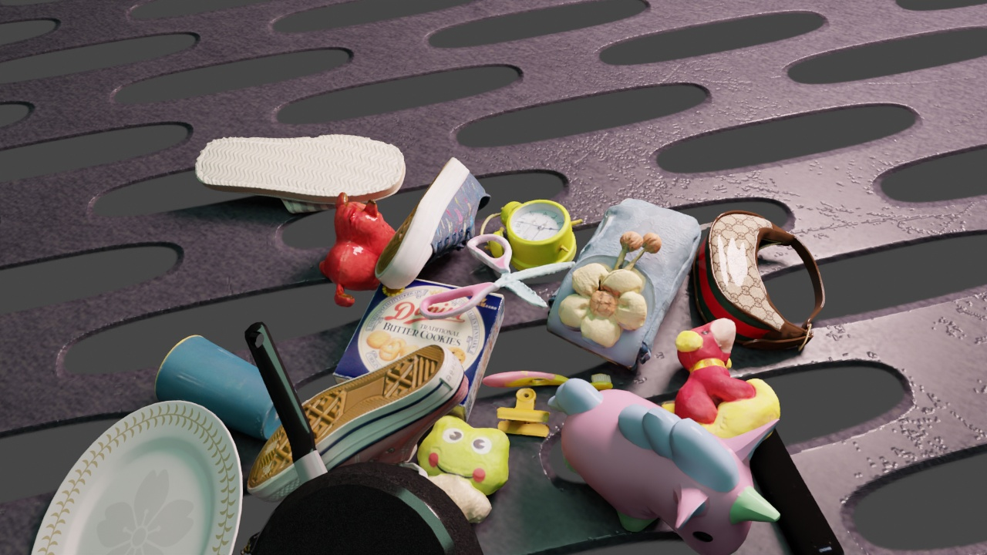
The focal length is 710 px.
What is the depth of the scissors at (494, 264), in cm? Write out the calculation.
Opposite edges: (419, 310), (573, 263)
Real size parallel to the image plane ~ 17.2 cm
Size in pixels = sqrt((573 - 419)**2 + (310 - 263)**2) = 161 px
Distance from the camera = focal length * real size / size in pixels = 710 * 17.2 / 161 = 75.9 cm
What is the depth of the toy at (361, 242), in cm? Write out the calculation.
Opposite edges: (370, 200), (341, 306)
Real size parallel to the image plane ~ 12.7 cm
Size in pixels = sqrt((370 - 341)**2 + (306 - 200)**2) = 110 px
Distance from the camera = focal length * real size / size in pixels = 710 * 12.7 / 110 = 82.0 cm
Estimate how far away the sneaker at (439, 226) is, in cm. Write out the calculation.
Opposite edges: (474, 176), (387, 294)
Real size parallel to the image plane ~ 17.1 cm
Size in pixels = sqrt((474 - 387)**2 + (294 - 176)**2) = 147 px
Distance from the camera = focal length * real size / size in pixels = 710 * 17.1 / 147 = 82.6 cm
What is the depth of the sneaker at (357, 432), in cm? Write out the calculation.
Opposite edges: (247, 478), (469, 382)
Real size parallel to the image plane ~ 22.7 cm
Size in pixels = sqrt((469 - 247)**2 + (478 - 382)**2) = 242 px
Distance from the camera = focal length * real size / size in pixels = 710 * 22.7 / 242 = 66.6 cm
